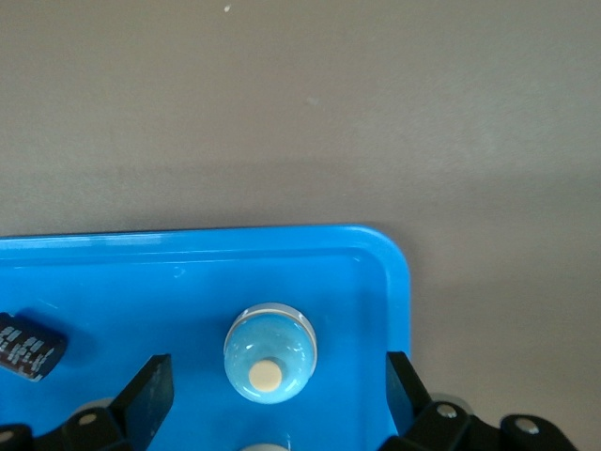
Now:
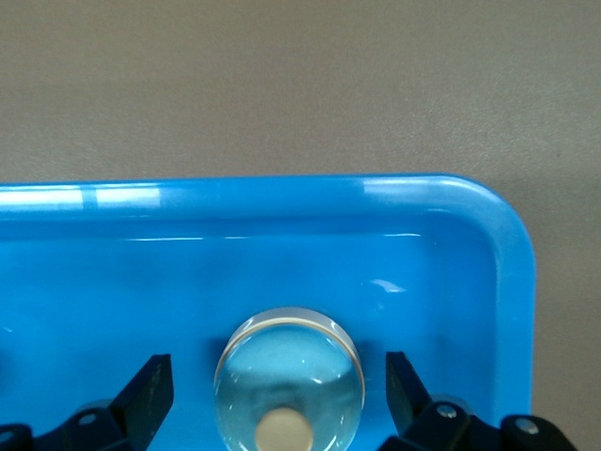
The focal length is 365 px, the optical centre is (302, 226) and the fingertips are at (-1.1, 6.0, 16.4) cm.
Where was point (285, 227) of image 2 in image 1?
[264, 253]
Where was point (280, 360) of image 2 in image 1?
[263, 334]
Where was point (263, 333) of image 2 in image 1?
[253, 318]
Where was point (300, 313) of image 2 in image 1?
[275, 306]
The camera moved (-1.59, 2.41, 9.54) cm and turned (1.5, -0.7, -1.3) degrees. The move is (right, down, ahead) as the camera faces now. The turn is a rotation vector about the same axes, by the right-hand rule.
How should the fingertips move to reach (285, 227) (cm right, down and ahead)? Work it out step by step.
In image 1: (264, 253)
Lens distortion: small
With the camera's turn undone = (264, 253) rotated by (-1.5, 0.7, 1.3) degrees = (268, 262)
Parallax in y = 262 − 227 = 35 px
Pixels from centre = 262 − 226 = 36 px
Depth = (focal length × move down − pixels from centre × move ahead) ÷ parallax = (365 × 2.41 − 36 × 9.54) ÷ 35 = (879.65 − 343.44) ÷ 35 = 536.21 ÷ 35 = 15.3 cm
Right of the camera = (x − centre x) × depth ÷ focal length = (285 − 302) × 15.3 ÷ 365 = -0.7 cm
Down from the camera = (y − centre y) × depth ÷ focal length = (227 − 226) × 15.3 ÷ 365 = 0.0 cm
From the fingertips = (right, down, depth) − fingertips = (-0.7, 0.0, 15.3) − (-1.1, 6.0, 16.4) = (0.4, -6.0, -1.1) cm
Would the fingertips close on that exact spot? no
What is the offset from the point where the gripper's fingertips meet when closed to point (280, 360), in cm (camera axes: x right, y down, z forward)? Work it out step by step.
In image 1: (263, 334)
Lens distortion: small
With the camera's turn undone = (263, 334) rotated by (-1.5, 0.7, 1.3) degrees = (265, 343)
Parallax in y = 343 − 360 = -17 px
Pixels from centre = 343 − 226 = 117 px
Depth = (focal length × move down − pixels from centre × move ahead) ÷ parallax = (365 × 2.41 − 117 × 9.54) ÷ (-17) = (879.65 − 1116.18) ÷ (-17) = -236.53 ÷ (-17) = 13.9 cm
Right of the camera = (x − centre x) × depth ÷ focal length = (280 − 302) × 13.9 ÷ 365 = -0.8 cm
Down from the camera = (y − centre y) × depth ÷ focal length = (360 − 226) × 13.9 ÷ 365 = 5.1 cm
From the fingertips = (right, down, depth) − fingertips = (-0.8, 5.1, 13.9) − (-1.1, 6.0, 16.4) = (0.3, -0.9, -2.5) cm
Would the fingertips close on that exact spot? maybe
